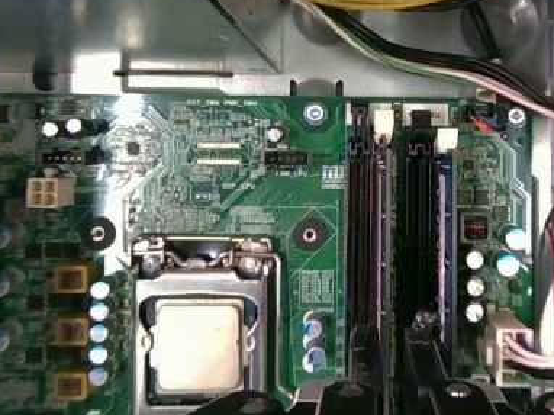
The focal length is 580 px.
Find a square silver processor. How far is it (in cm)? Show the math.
Pixel: (196, 351)
Endpoints: (196, 299), (196, 395)
Apparent span = 395 - 299 = 96 px
Physical span: about 3.4 cm
Depth = focal length * physical span / apparent span = 580 * 3.4 / 96 = 20.5 cm
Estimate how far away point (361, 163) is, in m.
0.202
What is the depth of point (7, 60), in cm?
18.3
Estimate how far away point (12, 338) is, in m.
0.201
